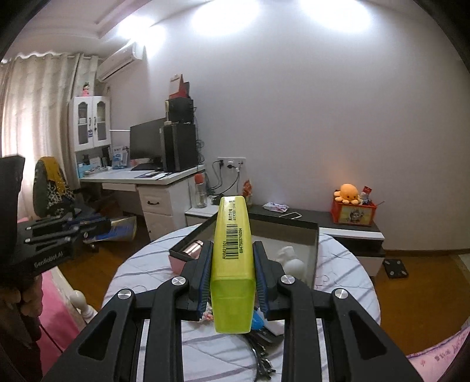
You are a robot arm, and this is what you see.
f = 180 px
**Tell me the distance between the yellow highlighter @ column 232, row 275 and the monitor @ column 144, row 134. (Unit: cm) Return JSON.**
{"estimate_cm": 179.3}

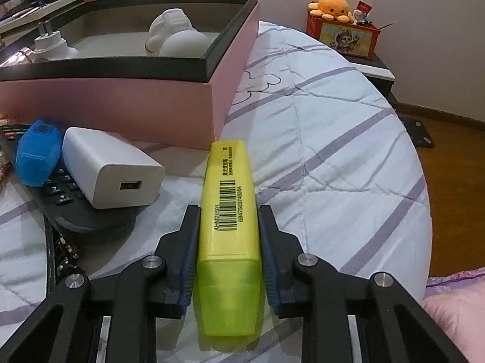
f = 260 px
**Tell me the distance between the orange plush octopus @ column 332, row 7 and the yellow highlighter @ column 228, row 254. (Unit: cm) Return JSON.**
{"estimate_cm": 114.4}

